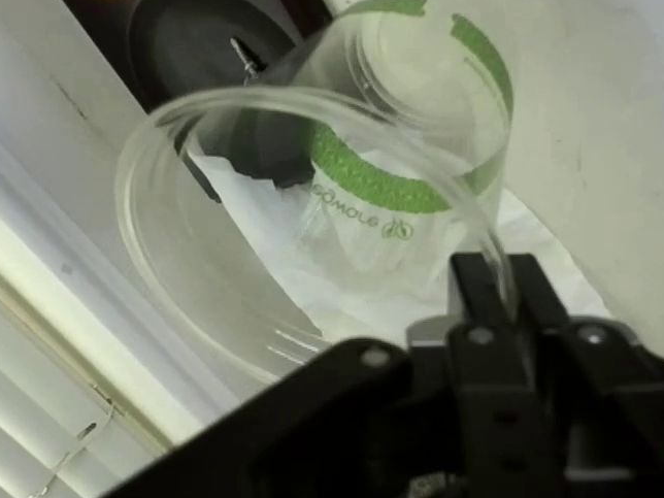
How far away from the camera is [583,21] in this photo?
0.229 meters

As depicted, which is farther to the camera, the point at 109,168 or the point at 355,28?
the point at 109,168

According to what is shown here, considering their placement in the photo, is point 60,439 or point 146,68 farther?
point 60,439

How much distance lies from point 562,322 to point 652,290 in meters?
0.180

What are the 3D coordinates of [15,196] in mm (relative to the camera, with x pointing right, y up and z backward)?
(-135, 23, -329)

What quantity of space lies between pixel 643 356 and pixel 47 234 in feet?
0.905

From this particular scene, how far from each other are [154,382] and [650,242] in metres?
0.232

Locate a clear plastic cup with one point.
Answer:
[377, 181]

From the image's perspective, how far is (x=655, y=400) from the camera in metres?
0.102

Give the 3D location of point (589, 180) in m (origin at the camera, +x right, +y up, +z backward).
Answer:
(0.093, 0.025, -0.270)

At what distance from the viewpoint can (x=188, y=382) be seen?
381 millimetres

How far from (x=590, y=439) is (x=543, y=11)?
0.529 feet

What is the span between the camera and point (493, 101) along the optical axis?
179 mm

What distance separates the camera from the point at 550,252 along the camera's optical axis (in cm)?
30.0

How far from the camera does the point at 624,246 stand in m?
0.284

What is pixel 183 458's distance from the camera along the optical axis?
0.099 m

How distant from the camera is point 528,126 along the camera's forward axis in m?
0.266

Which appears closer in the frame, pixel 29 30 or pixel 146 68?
pixel 146 68
